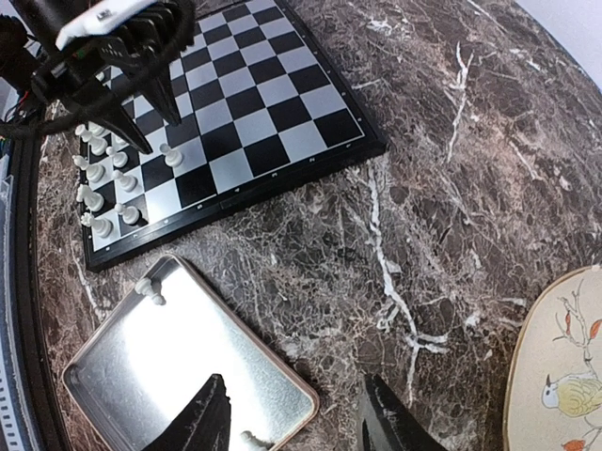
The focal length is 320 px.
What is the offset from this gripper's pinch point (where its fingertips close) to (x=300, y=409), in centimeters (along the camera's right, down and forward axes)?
(0.6, 7.8, 11.1)

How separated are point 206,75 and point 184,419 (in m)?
0.315

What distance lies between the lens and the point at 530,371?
0.173m

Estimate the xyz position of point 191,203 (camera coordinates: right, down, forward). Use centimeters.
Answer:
(-8.2, -1.9, 25.3)

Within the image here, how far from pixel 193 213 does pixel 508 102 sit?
12.63 inches

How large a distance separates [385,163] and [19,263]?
0.412 m

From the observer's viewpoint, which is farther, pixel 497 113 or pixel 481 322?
pixel 497 113

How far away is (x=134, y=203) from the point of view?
262 mm

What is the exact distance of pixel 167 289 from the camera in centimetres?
24.7

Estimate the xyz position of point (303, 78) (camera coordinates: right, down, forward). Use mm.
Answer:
(10, -137, 278)

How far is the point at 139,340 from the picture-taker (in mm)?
236

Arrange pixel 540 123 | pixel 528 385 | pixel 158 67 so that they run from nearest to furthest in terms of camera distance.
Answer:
1. pixel 158 67
2. pixel 528 385
3. pixel 540 123

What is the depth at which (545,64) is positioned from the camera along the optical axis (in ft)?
0.889

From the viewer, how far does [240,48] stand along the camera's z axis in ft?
1.004

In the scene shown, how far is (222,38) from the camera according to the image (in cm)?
31.7

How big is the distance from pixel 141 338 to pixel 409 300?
0.214 metres

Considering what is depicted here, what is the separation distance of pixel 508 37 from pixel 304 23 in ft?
0.840

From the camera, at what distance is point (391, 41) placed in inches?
11.97

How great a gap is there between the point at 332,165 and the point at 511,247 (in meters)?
0.162

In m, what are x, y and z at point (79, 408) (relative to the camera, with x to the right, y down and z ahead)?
(-0.188, 0.161, 0.211)

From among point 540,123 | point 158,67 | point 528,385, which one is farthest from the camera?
point 540,123

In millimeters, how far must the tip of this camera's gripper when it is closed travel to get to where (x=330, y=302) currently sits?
138

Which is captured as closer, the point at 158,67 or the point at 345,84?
the point at 158,67

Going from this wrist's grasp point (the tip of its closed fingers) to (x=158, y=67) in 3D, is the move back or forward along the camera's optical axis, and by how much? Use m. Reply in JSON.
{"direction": "forward", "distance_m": 0.021}

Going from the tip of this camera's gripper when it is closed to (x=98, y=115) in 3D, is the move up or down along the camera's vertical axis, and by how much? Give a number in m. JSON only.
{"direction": "up", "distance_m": 0.099}

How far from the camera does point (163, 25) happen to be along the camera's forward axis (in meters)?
0.114

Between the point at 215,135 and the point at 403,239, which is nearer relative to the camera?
the point at 403,239
